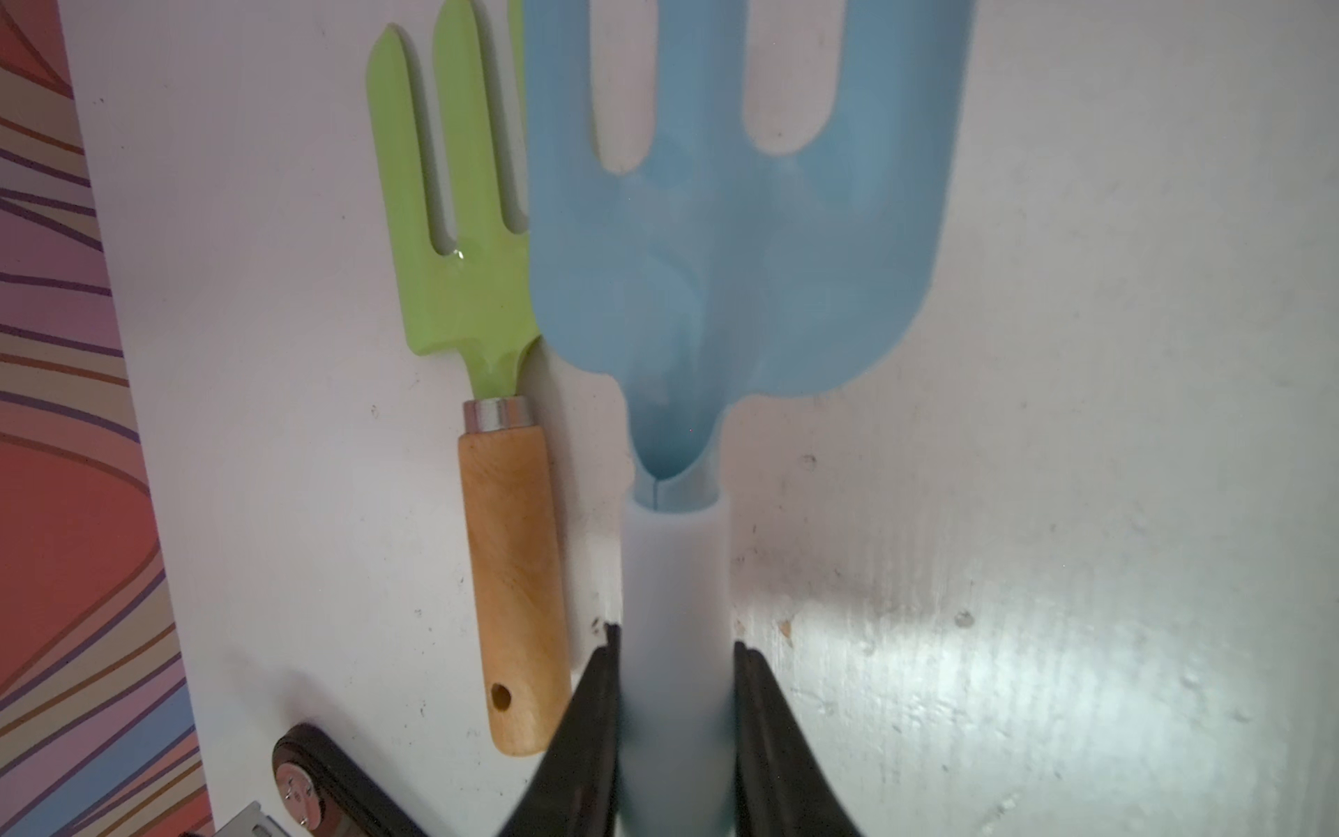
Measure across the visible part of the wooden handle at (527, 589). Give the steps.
Physical size ≈ 2.2 cm
Edges: (475, 596), (561, 586)
Apparent size = √((561 − 475)² + (596 − 586)²) = 87 px
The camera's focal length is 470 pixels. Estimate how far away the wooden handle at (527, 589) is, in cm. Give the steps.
Depth = focal length × physical size ÷ apparent size = 470 × 2.2 ÷ 87 = 11.9 cm
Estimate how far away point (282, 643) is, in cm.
20.1
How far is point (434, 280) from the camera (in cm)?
13.7
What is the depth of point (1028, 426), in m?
0.094
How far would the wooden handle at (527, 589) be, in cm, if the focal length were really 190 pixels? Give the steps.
Depth = focal length × physical size ÷ apparent size = 190 × 2.2 ÷ 87 = 4.8 cm
